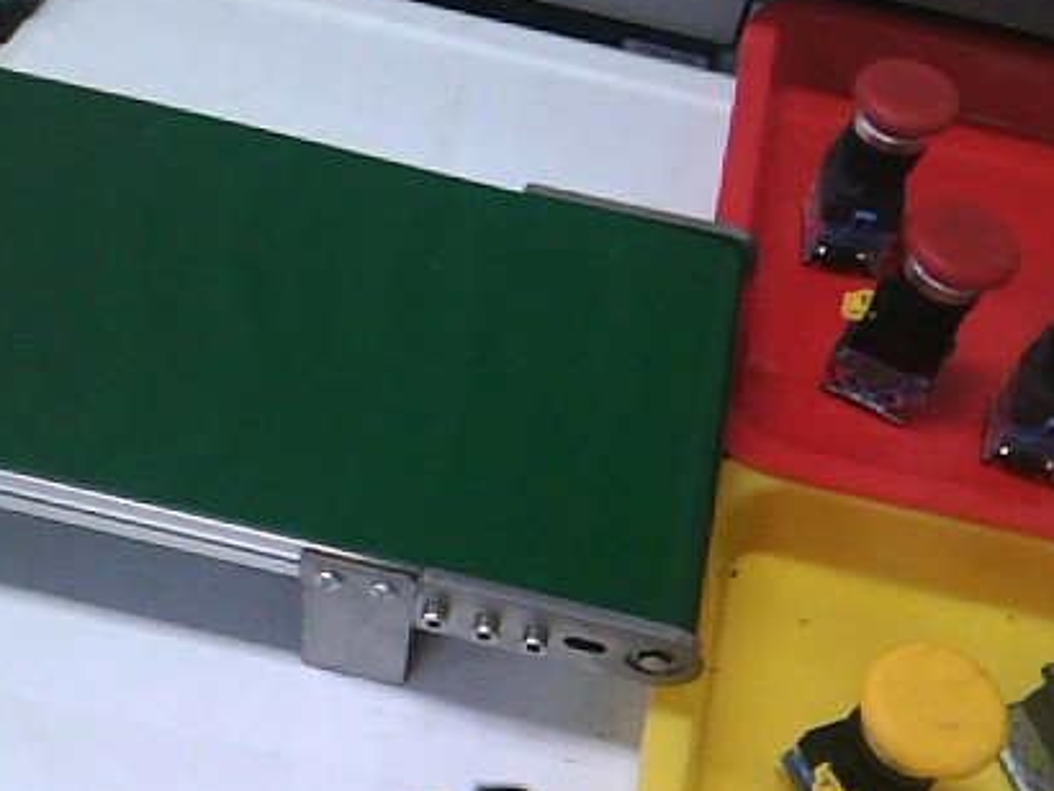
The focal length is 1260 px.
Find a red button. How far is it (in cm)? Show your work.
Location: (903, 96)
Edges: (857, 100), (957, 100)
Size in pixels = 957 - 857 = 100 px
True size ≈ 3.5 cm
Distance from the camera = focal length * true size / size in pixels = 1260 * 3.5 / 100 = 44.1 cm
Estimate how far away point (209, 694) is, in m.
0.393
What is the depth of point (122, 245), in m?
0.391
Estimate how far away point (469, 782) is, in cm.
38.7
